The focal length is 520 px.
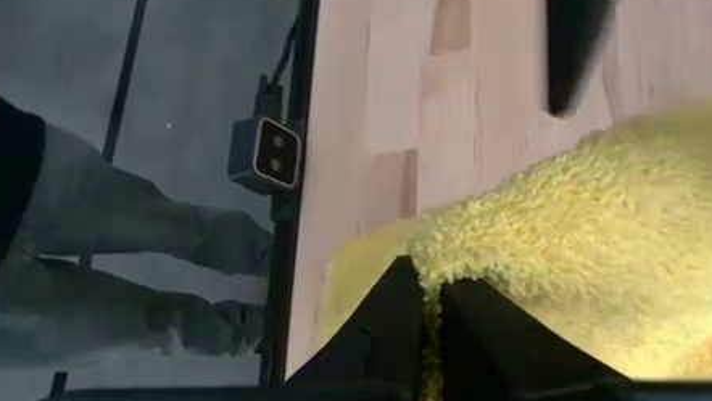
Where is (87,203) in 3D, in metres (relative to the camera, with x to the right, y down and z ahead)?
(-0.371, 0.004, 0.737)

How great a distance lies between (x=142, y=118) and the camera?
1.953 m

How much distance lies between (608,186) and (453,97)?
256 mm

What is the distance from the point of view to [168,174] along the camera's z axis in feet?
5.876

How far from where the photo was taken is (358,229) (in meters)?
0.363

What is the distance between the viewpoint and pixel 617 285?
106 millimetres

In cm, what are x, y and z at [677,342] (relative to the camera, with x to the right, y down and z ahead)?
(7.1, 3.2, 11.3)

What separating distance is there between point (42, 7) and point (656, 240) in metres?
3.136

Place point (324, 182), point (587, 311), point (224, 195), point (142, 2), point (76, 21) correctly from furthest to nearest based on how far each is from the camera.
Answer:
1. point (76, 21)
2. point (142, 2)
3. point (224, 195)
4. point (324, 182)
5. point (587, 311)

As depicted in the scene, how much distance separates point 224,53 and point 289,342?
5.354ft

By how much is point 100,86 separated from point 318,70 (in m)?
2.031

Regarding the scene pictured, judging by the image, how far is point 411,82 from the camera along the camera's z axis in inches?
14.75

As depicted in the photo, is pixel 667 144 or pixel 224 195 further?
pixel 224 195

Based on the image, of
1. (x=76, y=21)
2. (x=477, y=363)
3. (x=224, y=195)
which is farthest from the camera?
(x=76, y=21)

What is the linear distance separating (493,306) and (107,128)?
221.0 cm

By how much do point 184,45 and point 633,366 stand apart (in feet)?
6.761

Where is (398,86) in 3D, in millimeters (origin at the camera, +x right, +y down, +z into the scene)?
(32, -84, 380)

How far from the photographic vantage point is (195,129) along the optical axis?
1786mm

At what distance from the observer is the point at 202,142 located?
68.90 inches

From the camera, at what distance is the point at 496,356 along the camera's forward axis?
0.064 metres

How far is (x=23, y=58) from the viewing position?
2547 mm

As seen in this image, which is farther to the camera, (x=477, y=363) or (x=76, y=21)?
(x=76, y=21)

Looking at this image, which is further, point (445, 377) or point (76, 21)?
point (76, 21)
